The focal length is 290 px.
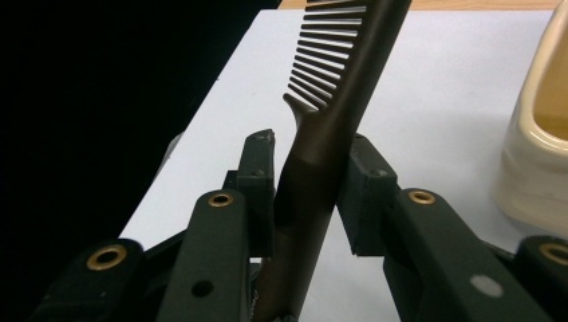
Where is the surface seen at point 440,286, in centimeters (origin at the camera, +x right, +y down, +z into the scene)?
(2.6, 2.1, 4.9)

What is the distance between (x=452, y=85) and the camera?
246mm

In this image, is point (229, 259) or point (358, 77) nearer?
point (229, 259)

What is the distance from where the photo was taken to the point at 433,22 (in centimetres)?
27.9

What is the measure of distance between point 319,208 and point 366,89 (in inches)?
1.49

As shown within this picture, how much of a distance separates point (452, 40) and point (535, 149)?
19.4 cm

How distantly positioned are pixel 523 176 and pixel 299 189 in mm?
110

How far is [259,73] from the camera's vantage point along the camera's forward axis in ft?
1.20

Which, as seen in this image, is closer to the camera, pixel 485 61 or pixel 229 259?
pixel 229 259

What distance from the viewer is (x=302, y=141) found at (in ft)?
0.29

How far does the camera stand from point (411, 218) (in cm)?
6.4

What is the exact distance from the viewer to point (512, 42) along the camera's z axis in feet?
0.78

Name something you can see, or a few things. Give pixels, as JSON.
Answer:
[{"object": "teeth", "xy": [334, 16]}]

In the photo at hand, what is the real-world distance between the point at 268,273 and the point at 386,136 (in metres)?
0.19

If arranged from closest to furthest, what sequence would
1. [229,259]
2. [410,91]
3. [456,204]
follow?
[229,259], [456,204], [410,91]

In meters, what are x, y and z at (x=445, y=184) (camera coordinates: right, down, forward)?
(0.121, 0.018, 0.217)

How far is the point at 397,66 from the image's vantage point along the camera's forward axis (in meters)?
0.28

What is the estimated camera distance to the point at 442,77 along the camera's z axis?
0.25 m
